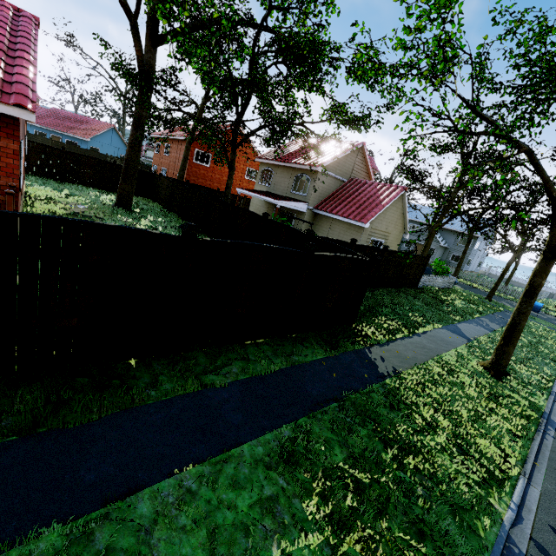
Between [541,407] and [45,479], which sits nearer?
[45,479]

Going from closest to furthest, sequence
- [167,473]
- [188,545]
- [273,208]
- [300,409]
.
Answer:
[188,545], [167,473], [300,409], [273,208]

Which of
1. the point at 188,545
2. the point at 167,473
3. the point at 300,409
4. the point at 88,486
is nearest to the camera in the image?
the point at 188,545

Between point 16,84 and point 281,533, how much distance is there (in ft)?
36.4

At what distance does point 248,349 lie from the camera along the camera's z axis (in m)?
6.46

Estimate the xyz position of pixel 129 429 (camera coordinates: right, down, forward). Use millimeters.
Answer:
(-2033, 2081, 3816)

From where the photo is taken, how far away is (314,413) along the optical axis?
5.14 meters

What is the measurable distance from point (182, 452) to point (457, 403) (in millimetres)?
6558

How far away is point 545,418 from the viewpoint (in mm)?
7539

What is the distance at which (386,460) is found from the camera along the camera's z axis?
14.6 ft

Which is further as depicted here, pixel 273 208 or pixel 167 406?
pixel 273 208

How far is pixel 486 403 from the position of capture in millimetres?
7305

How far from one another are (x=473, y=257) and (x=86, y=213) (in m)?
54.5

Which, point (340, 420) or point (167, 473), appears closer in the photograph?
point (167, 473)

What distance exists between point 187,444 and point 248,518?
120 cm

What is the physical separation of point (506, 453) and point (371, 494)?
3938mm

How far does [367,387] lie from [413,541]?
304 cm

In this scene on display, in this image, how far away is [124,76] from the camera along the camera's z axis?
15.7 m

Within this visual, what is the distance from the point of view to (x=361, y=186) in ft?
75.2

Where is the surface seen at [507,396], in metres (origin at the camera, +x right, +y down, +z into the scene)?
(6.54, 3.38, 7.91)

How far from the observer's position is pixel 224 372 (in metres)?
5.51

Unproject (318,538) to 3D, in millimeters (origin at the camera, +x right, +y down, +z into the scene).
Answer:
(472, 3040, 3248)

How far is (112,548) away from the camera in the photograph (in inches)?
104
